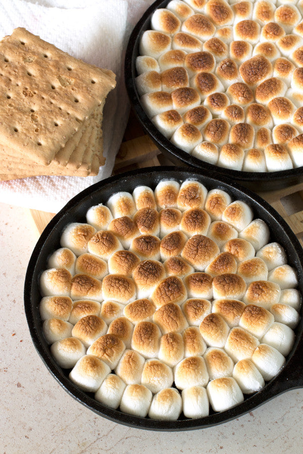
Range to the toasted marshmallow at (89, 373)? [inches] 19.8 inches
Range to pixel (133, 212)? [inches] 23.2 inches
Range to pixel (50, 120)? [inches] 22.6 inches
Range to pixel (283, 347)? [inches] 20.5 inches
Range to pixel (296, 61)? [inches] 26.0 inches
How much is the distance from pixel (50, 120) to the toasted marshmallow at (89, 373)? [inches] 8.1 inches
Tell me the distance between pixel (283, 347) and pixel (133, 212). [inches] 6.5 inches
